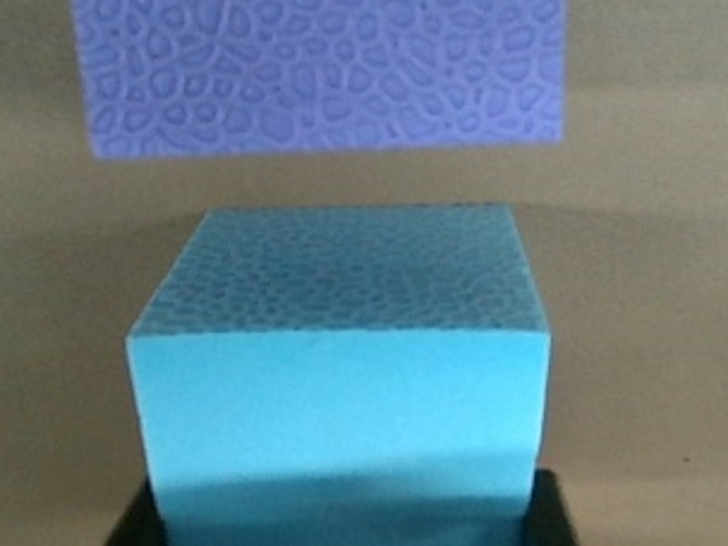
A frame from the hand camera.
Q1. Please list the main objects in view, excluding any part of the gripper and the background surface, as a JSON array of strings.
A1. ["light blue block", "purple textured block"]

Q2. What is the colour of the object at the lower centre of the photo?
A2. Light blue

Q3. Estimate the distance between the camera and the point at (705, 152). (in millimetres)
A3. 179 mm

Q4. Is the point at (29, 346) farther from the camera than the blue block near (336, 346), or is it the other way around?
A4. the point at (29, 346)

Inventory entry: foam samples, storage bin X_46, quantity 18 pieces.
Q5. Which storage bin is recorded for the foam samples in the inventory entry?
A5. The foam samples are recorded in storage bin X_46.

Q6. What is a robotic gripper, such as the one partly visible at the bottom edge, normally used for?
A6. Grasping and holding objects

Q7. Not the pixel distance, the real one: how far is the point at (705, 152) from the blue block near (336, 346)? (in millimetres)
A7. 91 mm

